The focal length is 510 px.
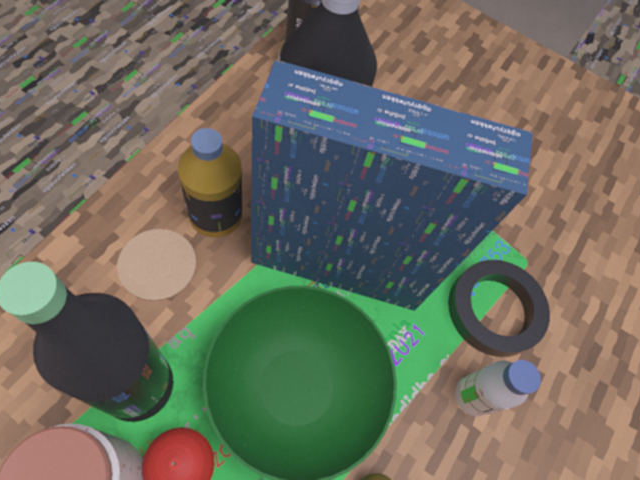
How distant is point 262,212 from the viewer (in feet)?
1.615

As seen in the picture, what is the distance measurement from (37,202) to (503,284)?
1.141 meters

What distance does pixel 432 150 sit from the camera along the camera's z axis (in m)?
0.373

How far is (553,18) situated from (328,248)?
1310 millimetres

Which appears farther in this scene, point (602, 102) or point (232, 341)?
point (602, 102)

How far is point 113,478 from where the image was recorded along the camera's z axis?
388 millimetres

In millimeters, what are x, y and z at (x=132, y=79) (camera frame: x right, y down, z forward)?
(-546, -467, 1470)

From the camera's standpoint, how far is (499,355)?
59.6cm

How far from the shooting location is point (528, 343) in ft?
1.932

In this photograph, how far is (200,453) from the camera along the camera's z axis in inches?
18.43

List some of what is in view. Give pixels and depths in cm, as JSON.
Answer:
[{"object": "box", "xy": [375, 185], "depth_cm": 40.5}, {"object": "bottle", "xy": [211, 184], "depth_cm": 52.3}, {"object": "coaster", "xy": [156, 265], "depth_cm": 59.4}]

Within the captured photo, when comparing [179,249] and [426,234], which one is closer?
[426,234]

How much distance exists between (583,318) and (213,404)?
17.96 inches

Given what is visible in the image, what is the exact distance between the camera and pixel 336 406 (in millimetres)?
549

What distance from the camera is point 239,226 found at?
63.3cm

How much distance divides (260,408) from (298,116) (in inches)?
12.59

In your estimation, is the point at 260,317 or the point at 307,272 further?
the point at 307,272

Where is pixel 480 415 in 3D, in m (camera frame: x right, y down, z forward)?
(0.175, 0.191, 0.563)
